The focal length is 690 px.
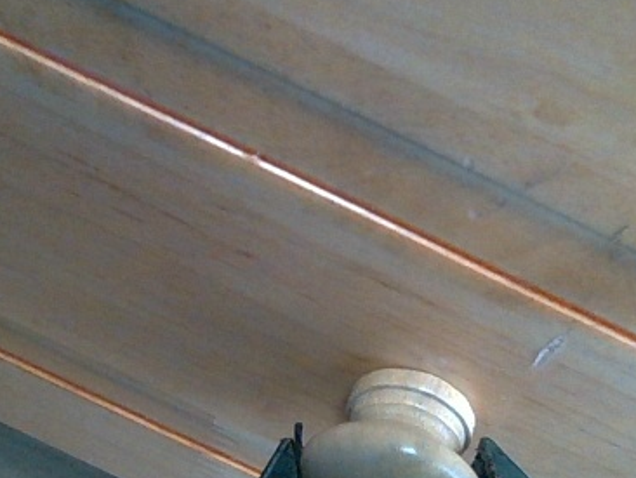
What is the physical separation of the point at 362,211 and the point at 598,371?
0.037 meters

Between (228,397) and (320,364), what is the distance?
23 mm

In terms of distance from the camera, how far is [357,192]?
0.077 m

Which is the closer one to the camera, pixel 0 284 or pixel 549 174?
pixel 549 174

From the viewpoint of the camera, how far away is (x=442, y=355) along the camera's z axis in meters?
0.090

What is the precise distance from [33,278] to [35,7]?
0.048 m

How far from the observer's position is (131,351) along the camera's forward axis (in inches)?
4.46

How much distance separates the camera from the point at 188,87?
7.5 cm

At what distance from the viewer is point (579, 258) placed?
75mm

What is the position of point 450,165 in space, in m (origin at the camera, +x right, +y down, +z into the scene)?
(0.014, -0.007, 0.072)

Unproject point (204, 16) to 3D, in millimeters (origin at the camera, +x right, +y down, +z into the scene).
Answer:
(-11, -21, 69)

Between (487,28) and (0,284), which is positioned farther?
(0,284)

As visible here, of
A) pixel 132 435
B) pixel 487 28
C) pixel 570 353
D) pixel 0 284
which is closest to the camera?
pixel 487 28

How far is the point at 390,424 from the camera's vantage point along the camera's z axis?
8.5 centimetres

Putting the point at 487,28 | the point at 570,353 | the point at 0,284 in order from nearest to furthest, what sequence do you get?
the point at 487,28
the point at 570,353
the point at 0,284

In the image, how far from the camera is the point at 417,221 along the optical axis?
77mm

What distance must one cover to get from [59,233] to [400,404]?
0.171 ft

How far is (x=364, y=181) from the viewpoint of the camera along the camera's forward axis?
7.6 cm

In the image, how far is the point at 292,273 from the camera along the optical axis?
0.287ft

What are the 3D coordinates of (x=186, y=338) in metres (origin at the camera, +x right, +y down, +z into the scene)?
(-0.020, 0.015, 0.104)

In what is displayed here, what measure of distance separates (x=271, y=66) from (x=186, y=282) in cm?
3.6

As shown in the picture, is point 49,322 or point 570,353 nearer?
point 570,353

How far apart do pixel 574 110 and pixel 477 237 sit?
1.8 cm
